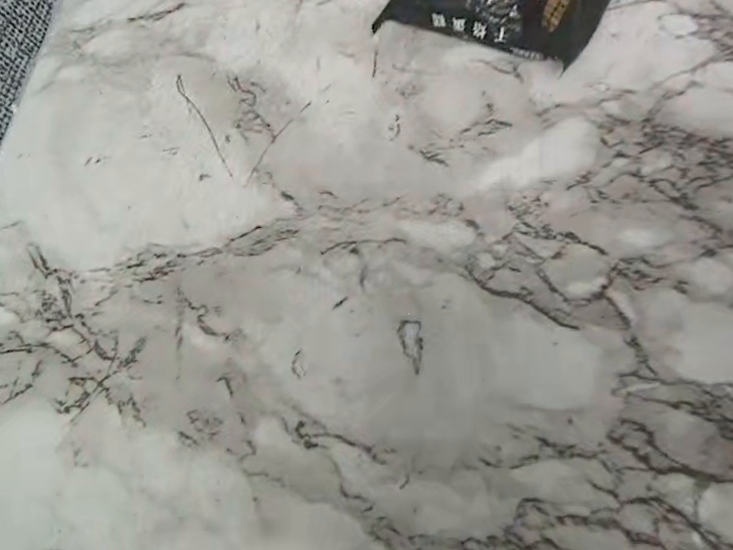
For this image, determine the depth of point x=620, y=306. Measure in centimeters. 18.7 centimeters
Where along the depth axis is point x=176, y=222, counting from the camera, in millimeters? 250 millimeters
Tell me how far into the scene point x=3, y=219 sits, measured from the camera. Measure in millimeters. 282 millimeters
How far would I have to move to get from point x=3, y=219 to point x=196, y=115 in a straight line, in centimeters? 9.2 centimeters
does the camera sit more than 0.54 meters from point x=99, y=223 no
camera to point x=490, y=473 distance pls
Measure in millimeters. 185 millimeters
